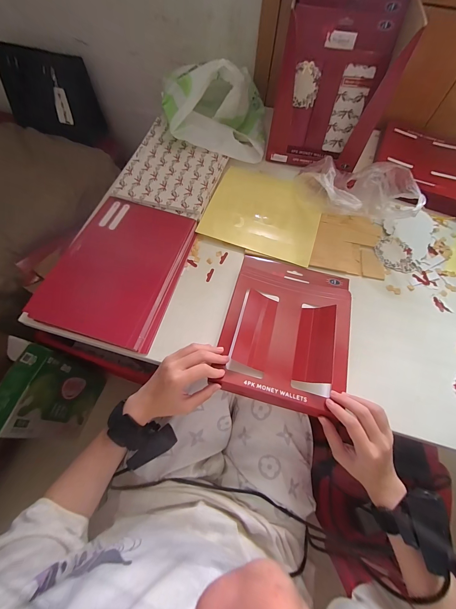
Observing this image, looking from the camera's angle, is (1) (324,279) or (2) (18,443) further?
(2) (18,443)

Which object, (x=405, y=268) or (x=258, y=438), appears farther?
(x=405, y=268)

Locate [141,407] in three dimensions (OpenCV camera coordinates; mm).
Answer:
(-117, 140, 348)

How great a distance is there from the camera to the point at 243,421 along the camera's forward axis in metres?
0.421

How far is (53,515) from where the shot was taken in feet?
1.056

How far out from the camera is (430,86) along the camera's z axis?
2.014 feet

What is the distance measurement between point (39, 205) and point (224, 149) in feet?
1.619

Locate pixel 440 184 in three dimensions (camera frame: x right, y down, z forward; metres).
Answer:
(0.455, -0.257, 0.549)

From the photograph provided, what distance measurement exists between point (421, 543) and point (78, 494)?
417 mm

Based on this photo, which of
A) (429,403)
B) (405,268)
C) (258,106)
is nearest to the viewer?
(429,403)

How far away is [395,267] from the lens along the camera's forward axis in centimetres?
47.9

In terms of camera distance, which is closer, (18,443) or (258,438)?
(258,438)

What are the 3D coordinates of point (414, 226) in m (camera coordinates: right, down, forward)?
(0.374, -0.157, 0.514)

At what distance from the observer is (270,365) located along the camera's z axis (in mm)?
388

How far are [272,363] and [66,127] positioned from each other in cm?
94.1

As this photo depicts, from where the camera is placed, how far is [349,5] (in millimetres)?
476

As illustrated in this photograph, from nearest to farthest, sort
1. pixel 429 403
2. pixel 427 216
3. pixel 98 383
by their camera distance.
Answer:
pixel 429 403 → pixel 427 216 → pixel 98 383

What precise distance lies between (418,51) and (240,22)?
0.408 meters

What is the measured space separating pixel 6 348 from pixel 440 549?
2.722 feet

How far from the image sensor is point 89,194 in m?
0.723

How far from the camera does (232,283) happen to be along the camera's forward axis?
0.450 meters

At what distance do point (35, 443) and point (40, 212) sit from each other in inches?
25.12

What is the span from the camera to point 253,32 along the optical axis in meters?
0.600
